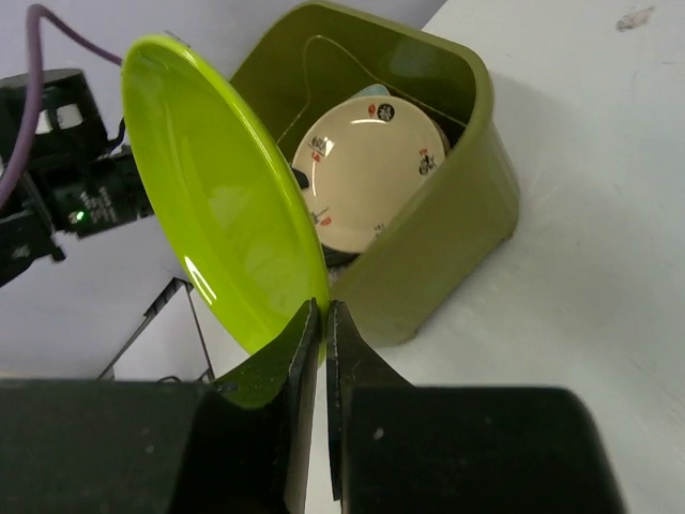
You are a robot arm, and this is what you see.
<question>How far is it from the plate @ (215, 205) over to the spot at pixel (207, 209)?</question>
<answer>approximately 0.8 cm</answer>
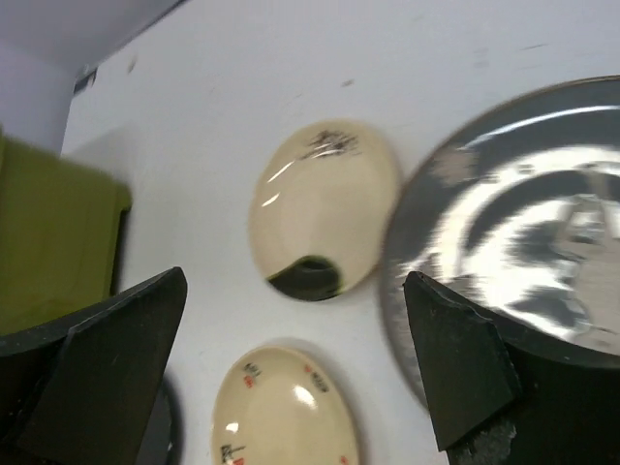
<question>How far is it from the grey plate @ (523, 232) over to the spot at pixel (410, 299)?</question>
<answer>approximately 12.5 cm</answer>
